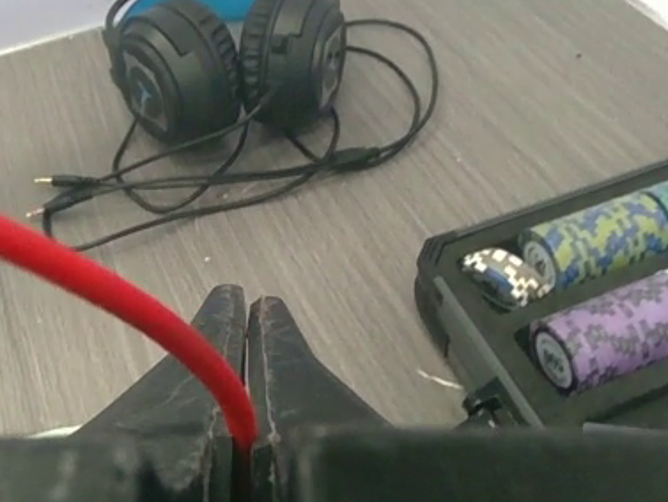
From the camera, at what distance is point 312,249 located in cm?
48.4

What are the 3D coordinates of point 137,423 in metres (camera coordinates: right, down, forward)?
(-0.021, 0.019, 0.082)

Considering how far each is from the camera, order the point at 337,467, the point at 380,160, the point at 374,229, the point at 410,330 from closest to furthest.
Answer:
1. the point at 337,467
2. the point at 410,330
3. the point at 374,229
4. the point at 380,160

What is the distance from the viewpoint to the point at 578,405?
356 mm

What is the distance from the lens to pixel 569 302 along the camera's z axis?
1.283 ft

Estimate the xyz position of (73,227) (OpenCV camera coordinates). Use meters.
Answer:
(-0.174, -0.015, 0.496)

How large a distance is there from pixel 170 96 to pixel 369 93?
168 millimetres

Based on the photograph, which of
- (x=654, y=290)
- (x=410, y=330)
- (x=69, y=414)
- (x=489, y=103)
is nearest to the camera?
(x=654, y=290)

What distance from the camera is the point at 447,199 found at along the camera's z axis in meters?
0.513

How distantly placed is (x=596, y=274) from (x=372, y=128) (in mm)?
213

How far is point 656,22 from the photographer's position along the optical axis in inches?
25.34

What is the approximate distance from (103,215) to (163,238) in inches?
1.96

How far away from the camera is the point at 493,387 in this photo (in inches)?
14.37

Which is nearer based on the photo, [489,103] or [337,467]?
[337,467]

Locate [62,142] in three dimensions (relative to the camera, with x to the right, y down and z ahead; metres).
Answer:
(-0.203, -0.081, 0.553)

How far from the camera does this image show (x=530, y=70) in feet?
1.977

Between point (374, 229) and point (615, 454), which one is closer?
point (615, 454)

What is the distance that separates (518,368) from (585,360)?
30mm

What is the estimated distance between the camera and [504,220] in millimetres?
431

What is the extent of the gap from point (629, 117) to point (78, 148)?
1.307ft

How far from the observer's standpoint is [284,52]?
1.595 feet

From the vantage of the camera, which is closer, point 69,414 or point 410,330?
point 69,414

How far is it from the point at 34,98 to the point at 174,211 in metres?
0.182
